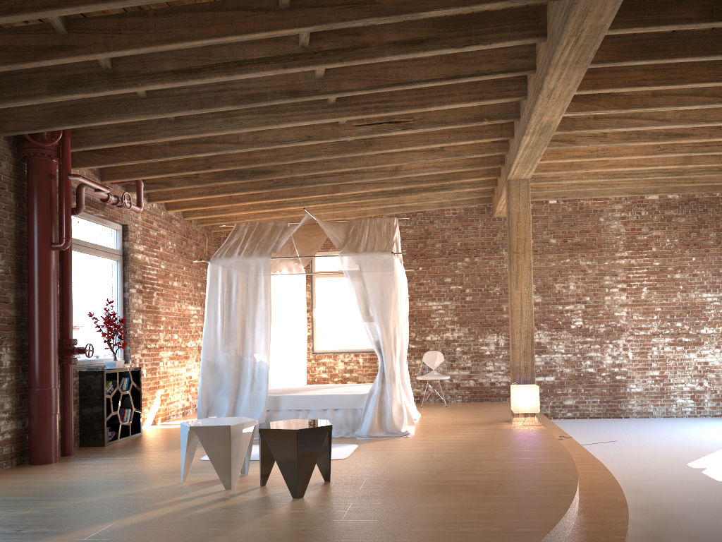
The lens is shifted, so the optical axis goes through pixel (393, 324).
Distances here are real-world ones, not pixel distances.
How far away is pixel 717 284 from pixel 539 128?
5.91m

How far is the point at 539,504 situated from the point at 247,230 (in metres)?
5.40

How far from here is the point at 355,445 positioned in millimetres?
6497

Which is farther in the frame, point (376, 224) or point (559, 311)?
point (559, 311)

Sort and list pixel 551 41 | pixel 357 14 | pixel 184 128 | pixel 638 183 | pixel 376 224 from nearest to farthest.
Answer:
pixel 357 14
pixel 551 41
pixel 184 128
pixel 376 224
pixel 638 183

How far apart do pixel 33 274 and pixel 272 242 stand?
269 cm

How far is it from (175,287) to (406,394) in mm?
3935

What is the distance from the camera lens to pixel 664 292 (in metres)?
10.3

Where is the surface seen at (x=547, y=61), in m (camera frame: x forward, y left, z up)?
(4.75, -1.18, 2.01)

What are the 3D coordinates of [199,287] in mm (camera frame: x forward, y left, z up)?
(10385, 3222, 622)

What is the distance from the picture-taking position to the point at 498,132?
7072 millimetres

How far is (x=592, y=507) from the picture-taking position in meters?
4.56

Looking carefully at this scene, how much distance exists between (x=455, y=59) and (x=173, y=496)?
421cm

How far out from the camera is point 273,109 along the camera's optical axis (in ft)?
20.0

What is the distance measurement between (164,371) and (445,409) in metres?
4.22

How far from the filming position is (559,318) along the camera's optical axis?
34.4ft

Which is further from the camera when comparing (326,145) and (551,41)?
(326,145)

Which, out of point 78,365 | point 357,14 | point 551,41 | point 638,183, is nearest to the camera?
point 357,14

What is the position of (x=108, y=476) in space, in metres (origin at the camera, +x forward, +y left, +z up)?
(5.33, 2.43, -1.29)

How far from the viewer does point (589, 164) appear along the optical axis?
870 centimetres

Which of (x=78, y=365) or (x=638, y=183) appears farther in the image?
(x=638, y=183)

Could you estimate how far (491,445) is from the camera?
6.34 metres

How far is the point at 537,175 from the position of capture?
934cm
